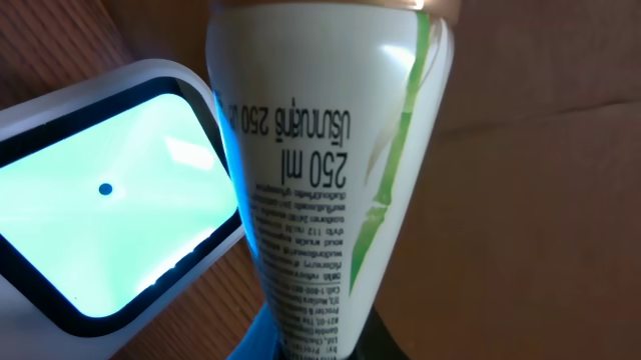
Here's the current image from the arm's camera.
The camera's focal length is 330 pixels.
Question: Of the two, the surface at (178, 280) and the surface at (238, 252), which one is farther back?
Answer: the surface at (238, 252)

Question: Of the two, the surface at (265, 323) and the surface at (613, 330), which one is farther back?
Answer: the surface at (613, 330)

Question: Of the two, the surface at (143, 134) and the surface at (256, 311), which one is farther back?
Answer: the surface at (256, 311)

